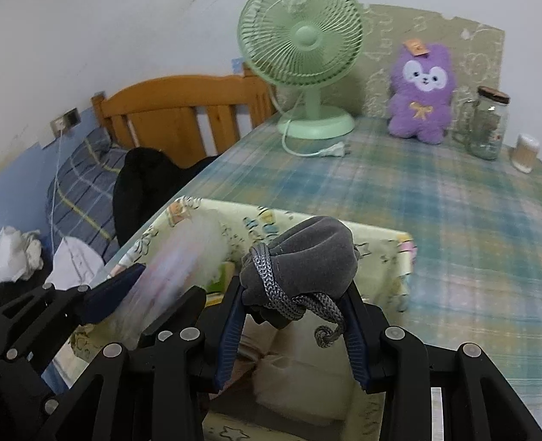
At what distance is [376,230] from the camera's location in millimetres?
169

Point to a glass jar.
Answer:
[487,123]

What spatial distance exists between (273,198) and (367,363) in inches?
12.43

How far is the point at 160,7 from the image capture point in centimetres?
58.1

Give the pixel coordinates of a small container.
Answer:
(525, 153)

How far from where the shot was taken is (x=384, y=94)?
52.8 cm

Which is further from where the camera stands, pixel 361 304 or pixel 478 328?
pixel 478 328

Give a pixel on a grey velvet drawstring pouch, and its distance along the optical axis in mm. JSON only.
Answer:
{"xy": [307, 265], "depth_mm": 101}

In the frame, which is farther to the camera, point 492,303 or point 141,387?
point 492,303

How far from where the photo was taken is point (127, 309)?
133mm

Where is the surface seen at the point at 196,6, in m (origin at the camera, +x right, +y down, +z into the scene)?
(-0.228, -0.603, 0.549)

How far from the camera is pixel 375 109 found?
0.563m

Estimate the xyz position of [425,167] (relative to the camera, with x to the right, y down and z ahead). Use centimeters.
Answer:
(26.2, -9.0, 39.1)

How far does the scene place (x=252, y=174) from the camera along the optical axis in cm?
43.0

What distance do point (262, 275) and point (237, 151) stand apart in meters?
0.433

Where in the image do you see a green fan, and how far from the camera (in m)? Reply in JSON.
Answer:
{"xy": [302, 46], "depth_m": 0.353}

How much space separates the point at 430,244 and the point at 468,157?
0.285 meters

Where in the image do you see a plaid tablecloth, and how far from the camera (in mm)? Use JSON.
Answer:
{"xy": [487, 243], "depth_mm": 251}

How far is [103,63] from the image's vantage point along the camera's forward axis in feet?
2.728

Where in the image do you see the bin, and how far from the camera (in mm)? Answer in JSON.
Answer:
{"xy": [401, 260], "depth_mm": 150}

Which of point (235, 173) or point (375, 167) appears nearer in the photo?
point (375, 167)

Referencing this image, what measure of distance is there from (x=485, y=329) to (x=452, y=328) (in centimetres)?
3.9

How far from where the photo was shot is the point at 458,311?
0.200 m
